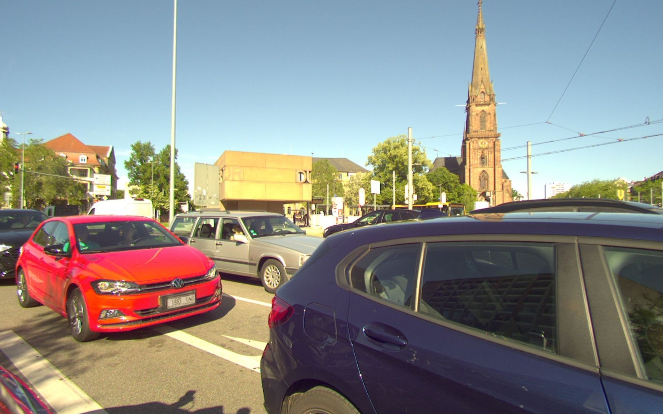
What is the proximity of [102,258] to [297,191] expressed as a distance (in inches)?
1410

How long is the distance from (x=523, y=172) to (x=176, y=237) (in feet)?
98.0

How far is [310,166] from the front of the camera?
40901 millimetres

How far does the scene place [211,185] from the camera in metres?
15.1

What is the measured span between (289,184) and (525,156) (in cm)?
2201

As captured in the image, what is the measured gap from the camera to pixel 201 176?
48.2 feet

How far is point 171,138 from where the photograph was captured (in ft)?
53.2

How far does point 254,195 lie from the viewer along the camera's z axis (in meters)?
38.4

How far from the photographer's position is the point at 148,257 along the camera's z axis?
4721mm

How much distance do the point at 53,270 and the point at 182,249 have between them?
60.9 inches

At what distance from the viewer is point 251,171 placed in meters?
38.4

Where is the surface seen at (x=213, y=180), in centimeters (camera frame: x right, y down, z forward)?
(-471, -105, 1517)

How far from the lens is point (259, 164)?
3868 centimetres

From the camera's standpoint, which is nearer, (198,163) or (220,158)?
(198,163)

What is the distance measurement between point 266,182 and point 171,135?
898 inches

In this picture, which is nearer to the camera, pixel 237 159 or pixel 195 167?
pixel 195 167

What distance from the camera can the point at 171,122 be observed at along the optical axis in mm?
16183

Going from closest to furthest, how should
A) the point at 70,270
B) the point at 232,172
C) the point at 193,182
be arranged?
the point at 70,270
the point at 193,182
the point at 232,172

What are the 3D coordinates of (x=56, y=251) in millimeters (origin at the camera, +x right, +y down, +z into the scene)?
(-3498, 545, 4807)

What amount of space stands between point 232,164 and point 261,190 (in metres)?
3.80

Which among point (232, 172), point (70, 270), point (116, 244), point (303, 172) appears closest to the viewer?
point (70, 270)

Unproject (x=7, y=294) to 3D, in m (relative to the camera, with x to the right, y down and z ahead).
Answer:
(-6.05, 1.59, 7.07)
